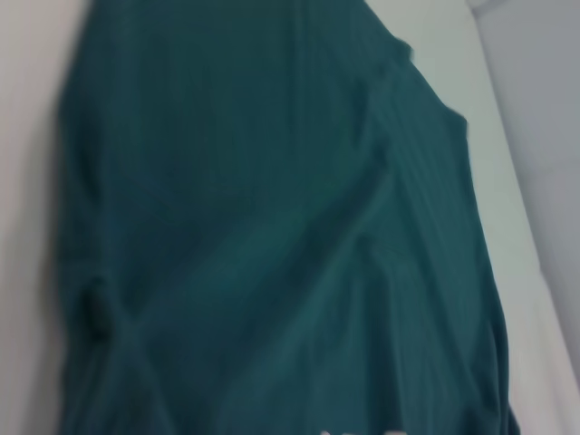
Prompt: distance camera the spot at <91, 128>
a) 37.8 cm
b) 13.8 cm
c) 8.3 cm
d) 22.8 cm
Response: d

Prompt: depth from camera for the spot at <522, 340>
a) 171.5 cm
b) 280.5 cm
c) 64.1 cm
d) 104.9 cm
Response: c

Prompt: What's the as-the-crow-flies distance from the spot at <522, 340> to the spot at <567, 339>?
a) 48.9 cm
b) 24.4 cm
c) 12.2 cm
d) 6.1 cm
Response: b

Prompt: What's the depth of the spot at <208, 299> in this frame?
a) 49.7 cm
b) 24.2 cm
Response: b

